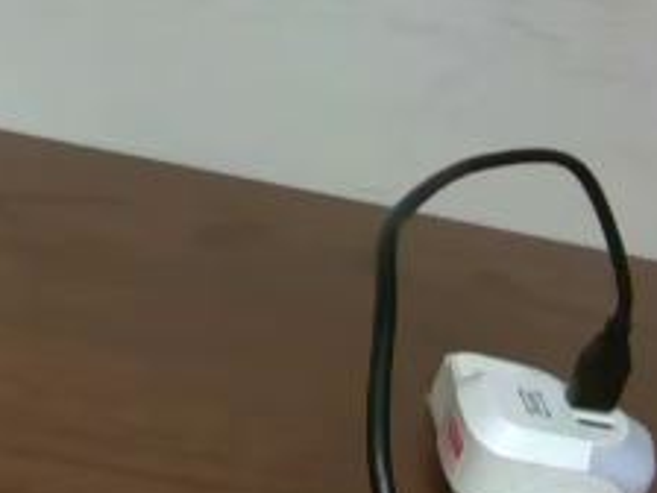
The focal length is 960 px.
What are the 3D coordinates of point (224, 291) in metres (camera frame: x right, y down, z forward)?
(-0.054, 0.023, 0.486)

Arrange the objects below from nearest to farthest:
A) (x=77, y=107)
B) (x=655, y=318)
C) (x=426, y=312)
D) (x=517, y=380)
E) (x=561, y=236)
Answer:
1. (x=517, y=380)
2. (x=426, y=312)
3. (x=655, y=318)
4. (x=77, y=107)
5. (x=561, y=236)

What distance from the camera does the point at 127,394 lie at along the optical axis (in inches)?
15.47

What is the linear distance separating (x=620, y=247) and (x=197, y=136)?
269mm

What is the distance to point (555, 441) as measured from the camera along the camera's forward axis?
347 mm

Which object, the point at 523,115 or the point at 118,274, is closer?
the point at 118,274

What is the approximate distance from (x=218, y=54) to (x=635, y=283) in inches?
11.04

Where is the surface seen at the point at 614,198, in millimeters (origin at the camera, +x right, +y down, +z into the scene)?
(176, -30, 657)

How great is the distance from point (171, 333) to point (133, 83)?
0.720 feet

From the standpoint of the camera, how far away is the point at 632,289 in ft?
1.951

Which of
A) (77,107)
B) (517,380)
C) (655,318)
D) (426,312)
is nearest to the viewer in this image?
(517,380)

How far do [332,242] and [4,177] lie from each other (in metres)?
0.196

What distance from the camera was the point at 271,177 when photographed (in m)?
0.636

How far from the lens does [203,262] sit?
0.506 metres

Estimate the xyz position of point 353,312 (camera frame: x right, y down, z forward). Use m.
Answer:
(0.010, 0.034, 0.498)

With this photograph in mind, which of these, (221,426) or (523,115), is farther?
(523,115)

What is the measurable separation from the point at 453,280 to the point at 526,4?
0.171 meters

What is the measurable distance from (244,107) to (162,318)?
205 millimetres

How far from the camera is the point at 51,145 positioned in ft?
1.968

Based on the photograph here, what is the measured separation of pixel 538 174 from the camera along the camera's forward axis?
25.48 inches

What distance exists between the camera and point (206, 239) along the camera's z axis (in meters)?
0.531

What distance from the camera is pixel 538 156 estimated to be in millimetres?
639

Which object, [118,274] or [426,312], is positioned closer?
[118,274]
